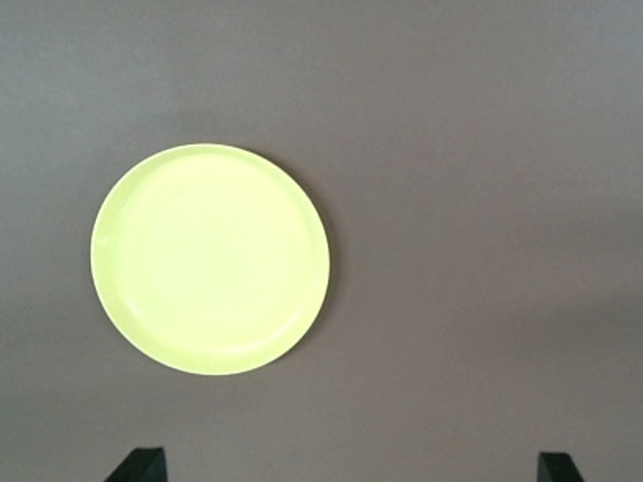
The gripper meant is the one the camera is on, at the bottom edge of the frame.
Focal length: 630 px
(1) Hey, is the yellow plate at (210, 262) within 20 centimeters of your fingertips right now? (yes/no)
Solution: No.
